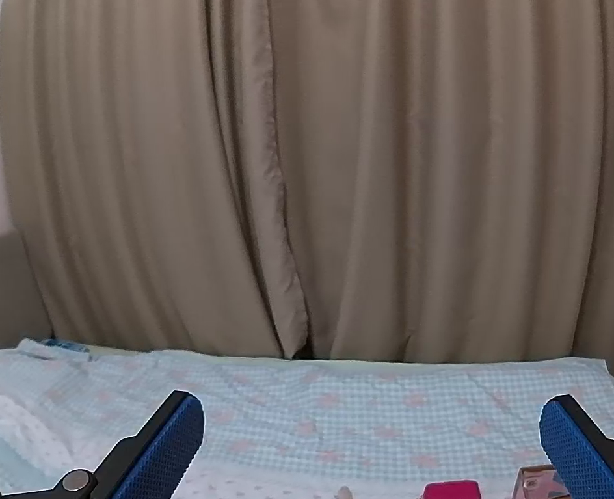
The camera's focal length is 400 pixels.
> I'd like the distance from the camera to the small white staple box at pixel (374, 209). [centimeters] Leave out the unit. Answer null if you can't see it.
null
> Find the depth of the point at (200, 4). [centimeters] Leave out the unit.
79.9
> What's the depth to the light blue checked cover at pixel (309, 418)? [centimeters] Leave out the unit. Answer null if you can't see it.
90.8
